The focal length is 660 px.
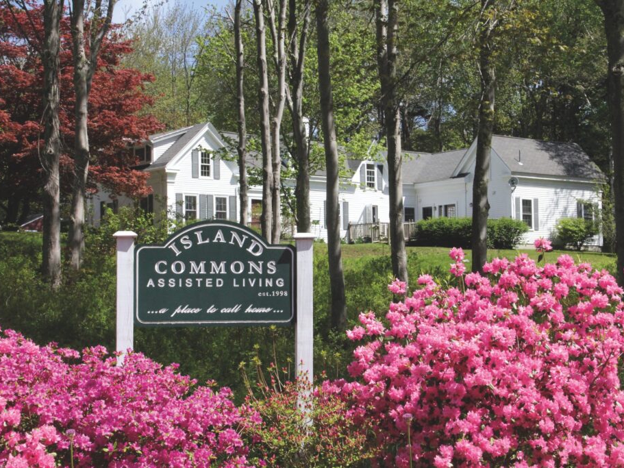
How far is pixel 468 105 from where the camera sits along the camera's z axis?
9.10 m

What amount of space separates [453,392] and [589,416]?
3.35 ft

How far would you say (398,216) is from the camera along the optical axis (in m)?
9.58

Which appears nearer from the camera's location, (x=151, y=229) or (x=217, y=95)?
(x=151, y=229)

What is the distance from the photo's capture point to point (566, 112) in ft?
146

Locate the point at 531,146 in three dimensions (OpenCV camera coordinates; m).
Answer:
(11.44, -4.53, 34.14)

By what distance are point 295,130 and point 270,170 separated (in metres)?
2.28

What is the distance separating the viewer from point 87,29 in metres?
18.1

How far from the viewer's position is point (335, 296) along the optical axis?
9160mm

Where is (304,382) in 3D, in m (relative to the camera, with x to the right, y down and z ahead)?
(-0.05, 1.07, 4.77)

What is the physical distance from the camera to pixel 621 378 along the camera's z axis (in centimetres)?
701

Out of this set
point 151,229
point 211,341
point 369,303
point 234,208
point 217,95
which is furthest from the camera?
point 217,95

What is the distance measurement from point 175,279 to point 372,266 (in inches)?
348

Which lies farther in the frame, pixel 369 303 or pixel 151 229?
pixel 151 229

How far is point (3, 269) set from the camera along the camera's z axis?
12.4 m

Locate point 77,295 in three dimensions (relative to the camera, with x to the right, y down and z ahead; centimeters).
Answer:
(-368, 97, 1043)

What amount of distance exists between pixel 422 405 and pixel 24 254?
12920 mm

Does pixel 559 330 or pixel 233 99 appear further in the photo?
pixel 233 99

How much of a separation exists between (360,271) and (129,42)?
14.0m

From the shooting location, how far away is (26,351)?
12.9 feet

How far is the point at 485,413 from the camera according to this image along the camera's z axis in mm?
3588

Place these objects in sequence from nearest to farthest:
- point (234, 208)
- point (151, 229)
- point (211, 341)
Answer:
point (211, 341)
point (151, 229)
point (234, 208)

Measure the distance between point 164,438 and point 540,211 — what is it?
31740mm
